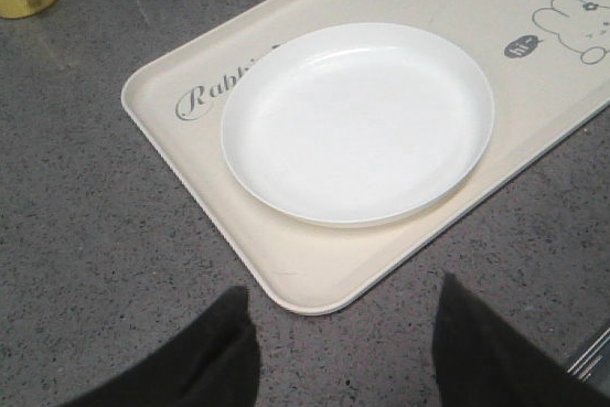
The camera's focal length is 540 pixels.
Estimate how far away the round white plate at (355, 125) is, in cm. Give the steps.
Real span ≈ 18.0 cm
Opposite edges: (222, 125), (491, 125)
Span in pixels = 491 − 222 = 269 px
Distance = focal length × real span ÷ span in pixels = 540 × 18.0 ÷ 269 = 36.1 cm
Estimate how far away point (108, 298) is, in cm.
32.2
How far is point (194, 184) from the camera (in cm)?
36.2
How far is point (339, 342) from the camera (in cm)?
28.9
